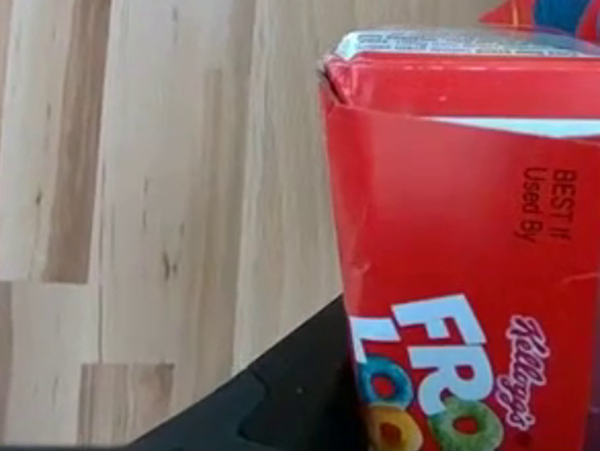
Looking at this photo, what's the depth of the red cereal carton at (472, 300)? Roughly 66 mm
Give me the range from the camera to the spot at (406, 97). Roughly 62 mm
Depth of the spot at (111, 277) from the viewer? Roughly 360 mm
Going by depth from the camera, is the spot at (510, 228) the nearer one relative to the spot at (189, 263)? Yes
What depth would a depth sensor at the camera report for the spot at (386, 292)? Roughly 70 mm
The spot at (265, 367) — depth? Roughly 76 mm
Depth to the spot at (572, 101), please. Roughly 58 mm
